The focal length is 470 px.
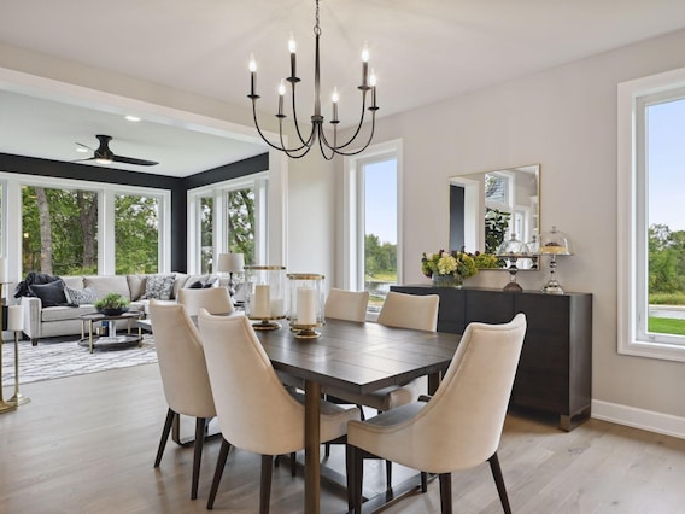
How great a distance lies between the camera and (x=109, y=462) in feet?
8.70

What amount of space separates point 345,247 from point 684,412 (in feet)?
11.2

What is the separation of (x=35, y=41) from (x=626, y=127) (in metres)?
4.09

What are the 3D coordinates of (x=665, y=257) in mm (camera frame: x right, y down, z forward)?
(2238, 4, 3150)

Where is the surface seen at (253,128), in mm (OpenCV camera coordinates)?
(-863, -1257, 4594)

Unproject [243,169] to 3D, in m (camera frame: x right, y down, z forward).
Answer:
(-1.56, -1.38, 7.40)

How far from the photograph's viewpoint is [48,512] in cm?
214

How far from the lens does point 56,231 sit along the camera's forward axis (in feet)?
25.3

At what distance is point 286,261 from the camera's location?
495 centimetres

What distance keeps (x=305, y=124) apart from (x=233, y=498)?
12.8 feet

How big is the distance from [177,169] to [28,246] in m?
2.55

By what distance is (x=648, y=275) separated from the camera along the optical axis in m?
3.19

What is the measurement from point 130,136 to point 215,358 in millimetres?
5041

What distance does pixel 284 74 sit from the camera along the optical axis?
12.4ft

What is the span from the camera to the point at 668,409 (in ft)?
9.80

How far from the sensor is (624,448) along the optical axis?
2.77 m

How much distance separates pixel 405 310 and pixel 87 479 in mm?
1954

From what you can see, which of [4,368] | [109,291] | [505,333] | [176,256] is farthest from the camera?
[176,256]

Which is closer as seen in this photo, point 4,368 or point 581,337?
point 581,337

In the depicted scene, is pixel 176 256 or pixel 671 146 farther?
pixel 176 256

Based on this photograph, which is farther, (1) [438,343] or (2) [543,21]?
(2) [543,21]

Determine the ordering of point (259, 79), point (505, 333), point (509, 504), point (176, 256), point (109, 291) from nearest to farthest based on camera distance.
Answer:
point (505, 333) < point (509, 504) < point (259, 79) < point (109, 291) < point (176, 256)

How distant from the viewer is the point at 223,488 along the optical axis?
2346mm
